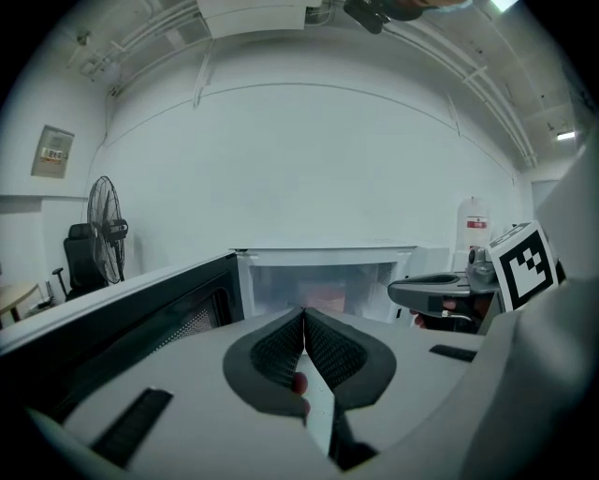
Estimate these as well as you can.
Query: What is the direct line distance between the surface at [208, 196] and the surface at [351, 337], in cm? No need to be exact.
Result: ~52 cm
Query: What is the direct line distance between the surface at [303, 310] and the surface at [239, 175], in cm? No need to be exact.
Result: ~45 cm
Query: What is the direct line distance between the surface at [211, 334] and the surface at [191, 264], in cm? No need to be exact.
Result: ~9 cm
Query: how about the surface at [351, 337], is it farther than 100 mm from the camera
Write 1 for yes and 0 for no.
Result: 0
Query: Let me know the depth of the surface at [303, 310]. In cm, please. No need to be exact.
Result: ~10 cm
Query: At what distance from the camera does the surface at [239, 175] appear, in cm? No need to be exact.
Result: ~41 cm
